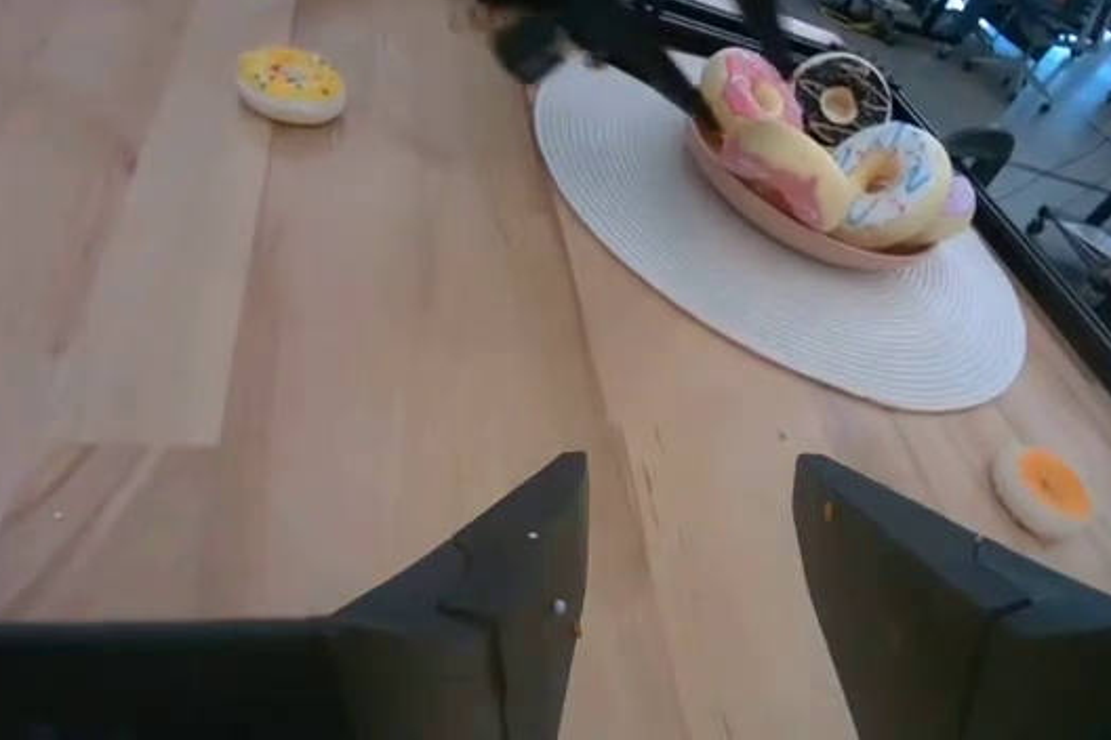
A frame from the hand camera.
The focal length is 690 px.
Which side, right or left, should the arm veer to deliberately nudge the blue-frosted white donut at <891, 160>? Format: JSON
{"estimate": "right"}
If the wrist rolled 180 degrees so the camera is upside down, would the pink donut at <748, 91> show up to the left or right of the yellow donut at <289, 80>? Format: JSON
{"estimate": "left"}
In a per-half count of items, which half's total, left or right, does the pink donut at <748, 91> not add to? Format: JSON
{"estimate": "left"}
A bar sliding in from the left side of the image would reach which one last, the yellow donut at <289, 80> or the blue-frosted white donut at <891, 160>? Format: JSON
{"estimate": "the blue-frosted white donut"}
